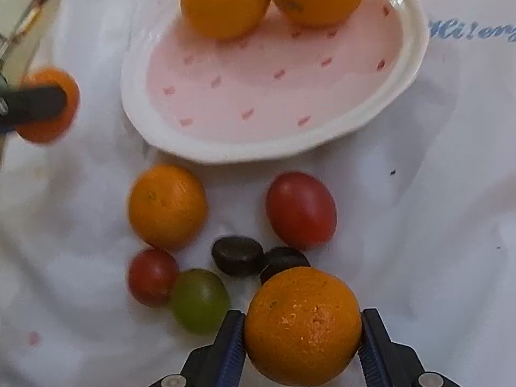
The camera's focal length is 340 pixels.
how wide the large red tomato is?
roughly 1.2 inches
Out of the plate and the large red tomato, which one is the farther away?
the plate
